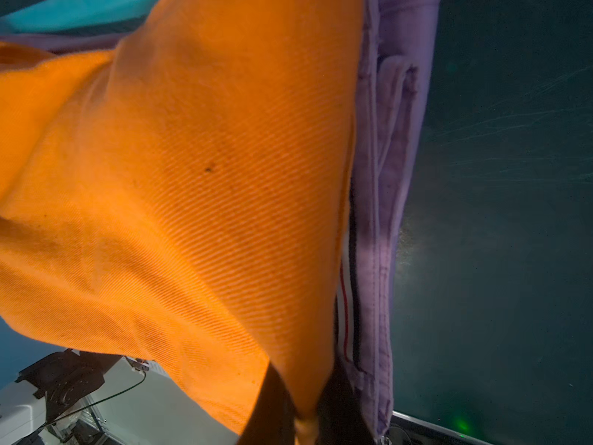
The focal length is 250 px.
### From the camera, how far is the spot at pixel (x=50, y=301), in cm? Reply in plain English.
The z-distance from the camera to the spot at pixel (x=50, y=301) is 16 centimeters.

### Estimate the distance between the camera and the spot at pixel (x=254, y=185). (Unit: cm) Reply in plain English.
In this image, the depth of the spot at pixel (x=254, y=185) is roughly 6 centimeters.

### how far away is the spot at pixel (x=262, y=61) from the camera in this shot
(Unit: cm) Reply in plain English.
The camera is separated from the spot at pixel (x=262, y=61) by 6 centimeters.

